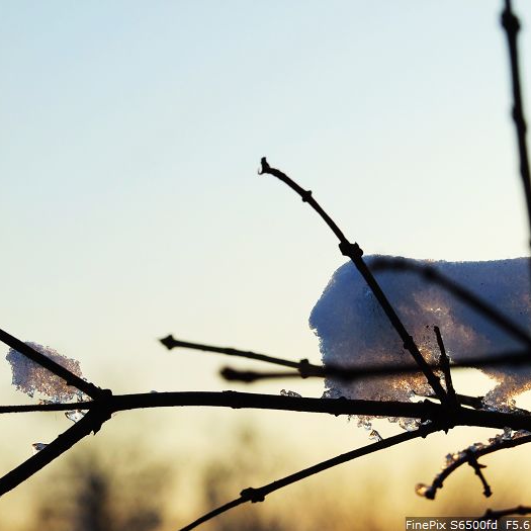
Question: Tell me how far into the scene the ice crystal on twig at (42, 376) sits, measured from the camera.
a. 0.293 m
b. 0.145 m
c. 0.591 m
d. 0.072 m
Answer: a. 0.293 m

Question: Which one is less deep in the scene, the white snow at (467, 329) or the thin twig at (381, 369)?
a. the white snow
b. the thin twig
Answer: b. the thin twig

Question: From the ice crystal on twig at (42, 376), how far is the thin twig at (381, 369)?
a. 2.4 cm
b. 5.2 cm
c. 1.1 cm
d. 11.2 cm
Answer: d. 11.2 cm

